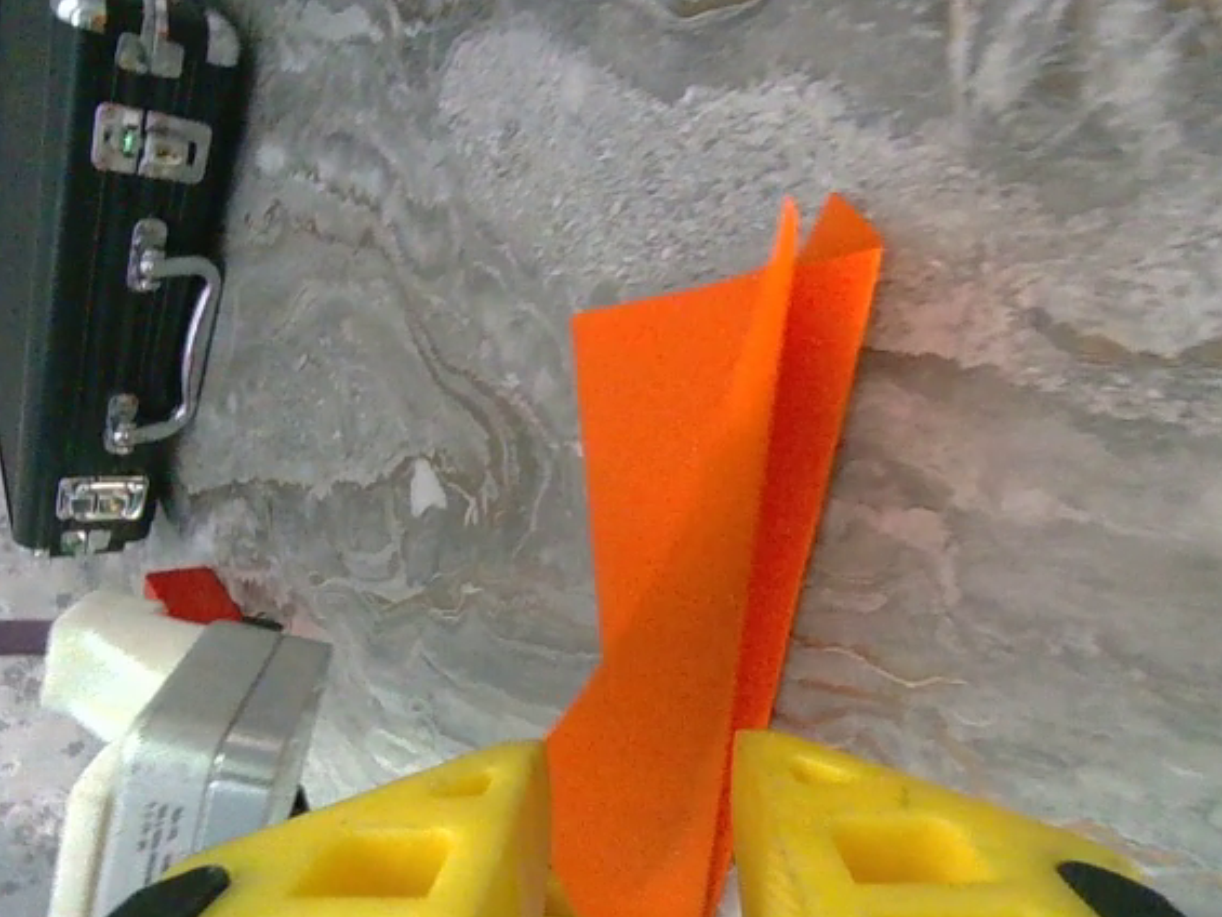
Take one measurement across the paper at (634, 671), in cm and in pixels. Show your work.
Actual size ~ 14.1 cm
Edge pixels: (576, 912), (730, 279)
Apparent size = sqrt((730 - 576)**2 + (912 - 279)**2) = 651 px
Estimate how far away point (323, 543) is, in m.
0.324
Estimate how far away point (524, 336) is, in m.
0.224
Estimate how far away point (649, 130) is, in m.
0.187
